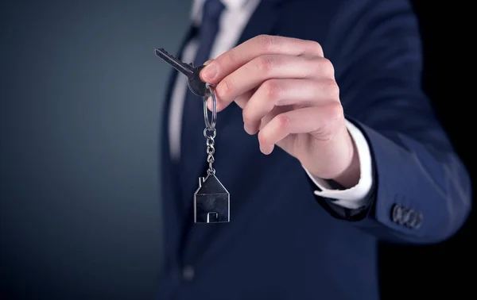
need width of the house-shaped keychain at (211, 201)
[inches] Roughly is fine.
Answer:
1
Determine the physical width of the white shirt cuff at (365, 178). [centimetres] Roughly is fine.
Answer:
6
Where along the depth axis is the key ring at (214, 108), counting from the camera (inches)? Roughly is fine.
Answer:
20
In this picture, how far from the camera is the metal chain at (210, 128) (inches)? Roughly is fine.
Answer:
20
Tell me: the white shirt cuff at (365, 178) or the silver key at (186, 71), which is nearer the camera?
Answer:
silver key
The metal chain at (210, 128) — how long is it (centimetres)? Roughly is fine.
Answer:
7
